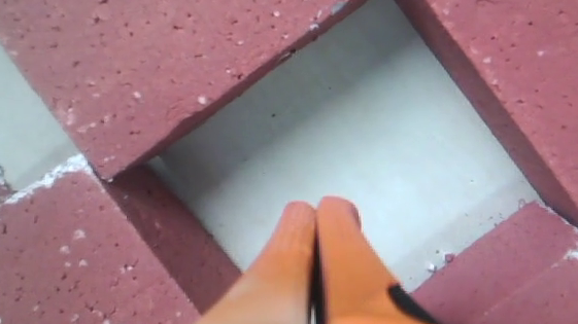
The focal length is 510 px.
<question>State the distance between the gripper fingertips and the laid brick at column 534, row 290. (in cm)</question>
<answer>roughly 8.9 cm</answer>
